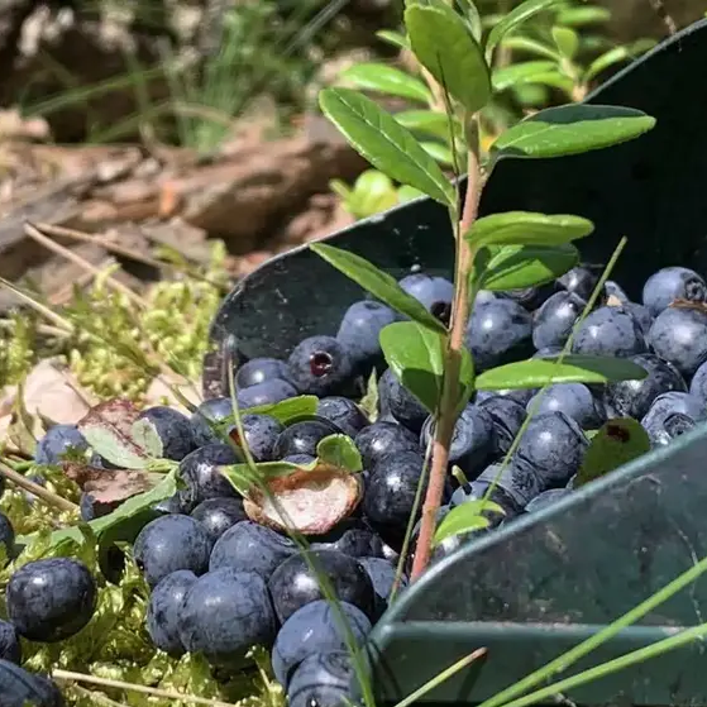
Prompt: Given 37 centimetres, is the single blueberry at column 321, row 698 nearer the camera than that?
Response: yes

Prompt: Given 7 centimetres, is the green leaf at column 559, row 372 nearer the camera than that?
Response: no

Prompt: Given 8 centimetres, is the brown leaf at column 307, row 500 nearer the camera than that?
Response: no

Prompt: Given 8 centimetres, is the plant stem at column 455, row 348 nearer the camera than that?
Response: no

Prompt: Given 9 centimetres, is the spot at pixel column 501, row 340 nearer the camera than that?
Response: no

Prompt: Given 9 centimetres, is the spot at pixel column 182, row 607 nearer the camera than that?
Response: no

